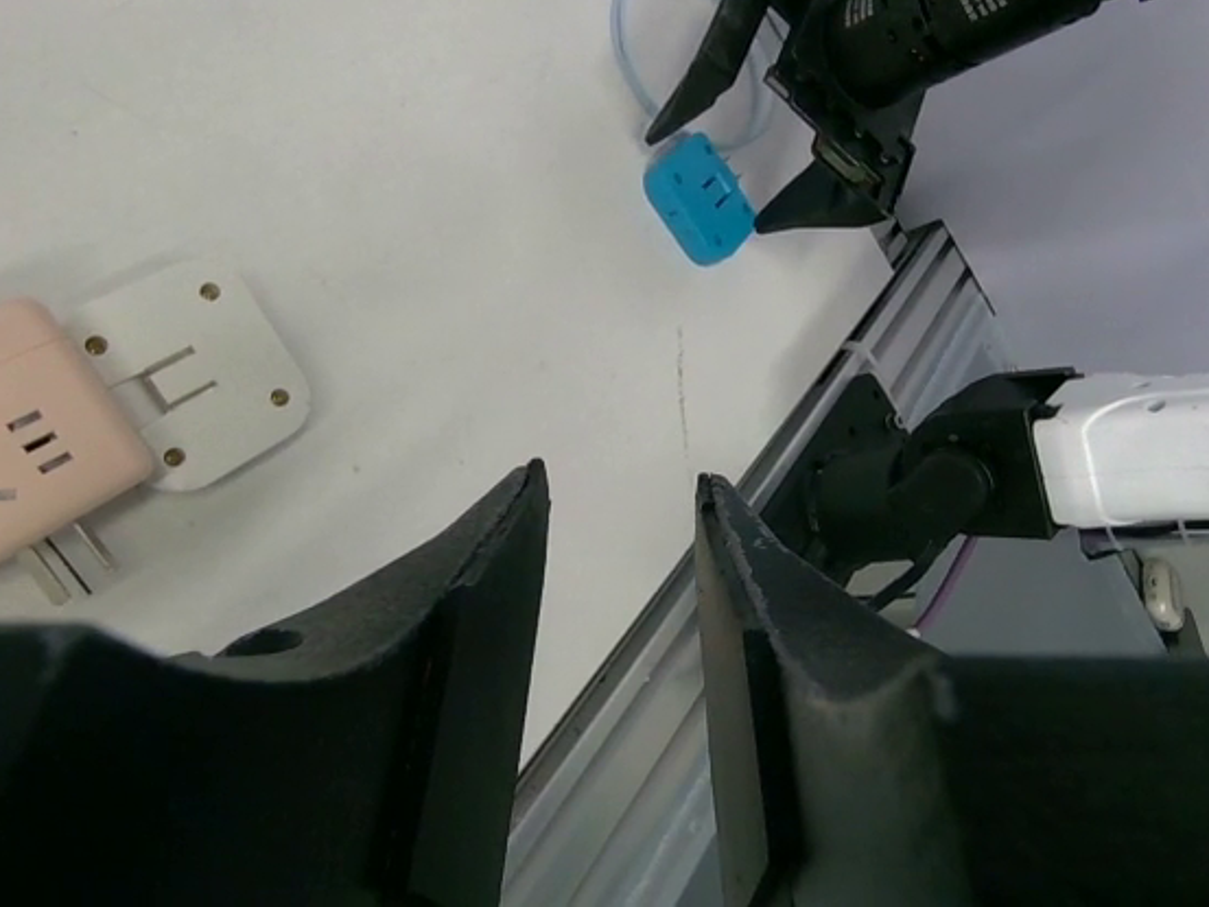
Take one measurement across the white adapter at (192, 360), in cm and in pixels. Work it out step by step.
Actual span ≈ 6.5 cm
Endpoints: (144, 278), (250, 461)
Span in pixels = √((250 − 144)² + (461 − 278)²) = 211 px
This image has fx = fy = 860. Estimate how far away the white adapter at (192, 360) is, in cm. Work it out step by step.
Depth = focal length × actual span / span in pixels = 860 × 6.5 / 211 = 26.5 cm
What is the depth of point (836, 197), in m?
0.443
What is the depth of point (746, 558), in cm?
10.1
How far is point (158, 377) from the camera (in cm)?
26.0
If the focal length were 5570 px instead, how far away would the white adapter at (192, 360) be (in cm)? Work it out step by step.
Depth = focal length × actual span / span in pixels = 5570 × 6.5 / 211 = 171.6 cm
